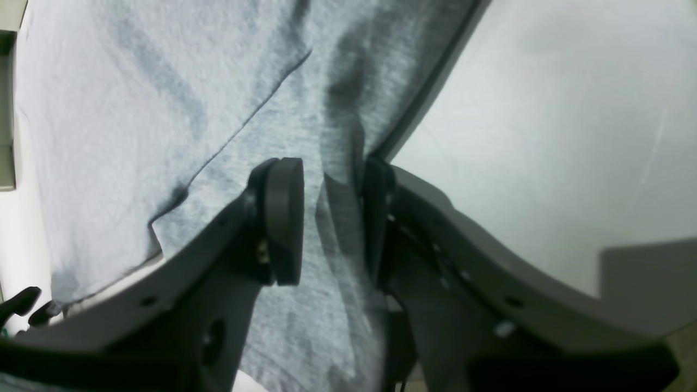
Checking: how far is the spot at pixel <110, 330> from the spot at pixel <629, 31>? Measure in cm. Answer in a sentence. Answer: I get 13.5 cm.
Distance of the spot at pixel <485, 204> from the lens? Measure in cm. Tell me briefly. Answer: 9.9 cm from the camera.
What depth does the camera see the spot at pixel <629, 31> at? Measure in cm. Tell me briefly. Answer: Estimated at 7.8 cm.
